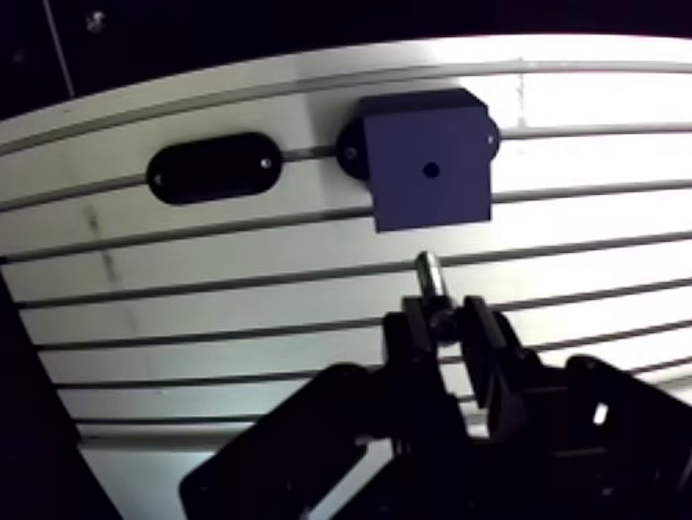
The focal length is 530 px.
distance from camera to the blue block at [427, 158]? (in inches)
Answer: Maybe 12.2 in.
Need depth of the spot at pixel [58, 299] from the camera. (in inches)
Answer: Roughly 17.5 in.
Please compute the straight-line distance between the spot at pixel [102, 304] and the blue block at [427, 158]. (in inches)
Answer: Looks like 12.4 in.
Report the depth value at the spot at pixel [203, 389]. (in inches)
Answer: 19.1 in, roughly.
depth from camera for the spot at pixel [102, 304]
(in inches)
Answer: Close to 17.4 in.
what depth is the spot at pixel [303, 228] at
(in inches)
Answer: Depth: 16.1 in.
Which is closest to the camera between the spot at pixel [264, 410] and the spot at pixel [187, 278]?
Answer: That's the spot at pixel [187, 278].
